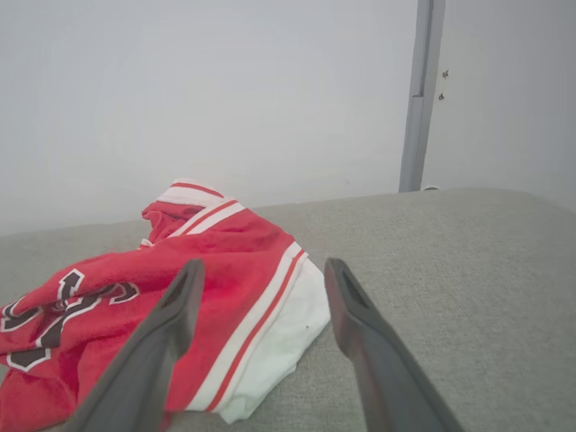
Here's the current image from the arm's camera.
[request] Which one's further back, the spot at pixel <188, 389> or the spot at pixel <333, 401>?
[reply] the spot at pixel <333, 401>
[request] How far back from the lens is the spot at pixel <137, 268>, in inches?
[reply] 6.9 inches
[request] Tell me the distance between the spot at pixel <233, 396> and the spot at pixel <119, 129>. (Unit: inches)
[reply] 19.2 inches
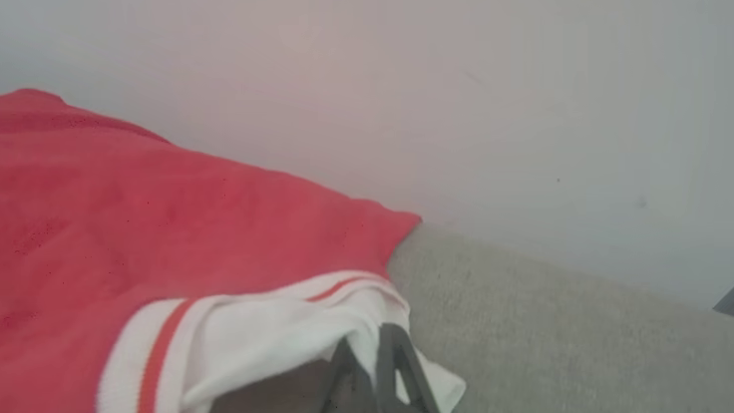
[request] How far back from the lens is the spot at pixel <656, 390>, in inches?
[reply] 9.7 inches
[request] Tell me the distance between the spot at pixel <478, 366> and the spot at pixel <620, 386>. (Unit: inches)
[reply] 2.9 inches
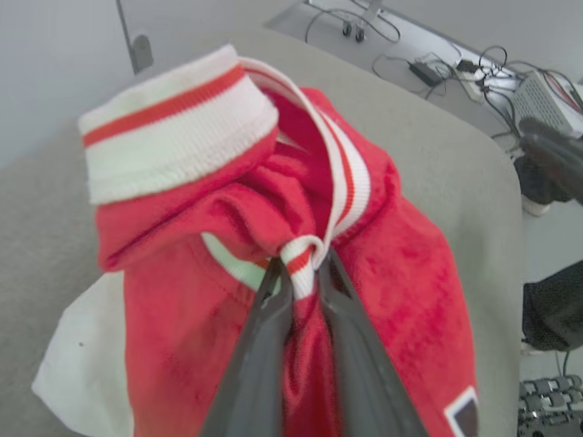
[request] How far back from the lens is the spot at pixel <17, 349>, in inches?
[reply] 8.1 inches
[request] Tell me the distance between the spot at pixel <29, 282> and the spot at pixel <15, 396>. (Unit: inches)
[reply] 3.2 inches
